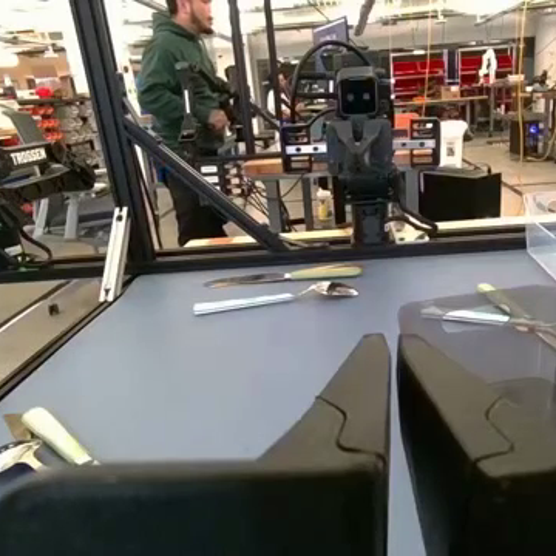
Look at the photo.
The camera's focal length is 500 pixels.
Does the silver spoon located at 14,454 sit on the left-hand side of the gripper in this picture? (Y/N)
Y

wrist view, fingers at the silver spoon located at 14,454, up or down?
down

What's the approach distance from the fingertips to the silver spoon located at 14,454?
201 mm

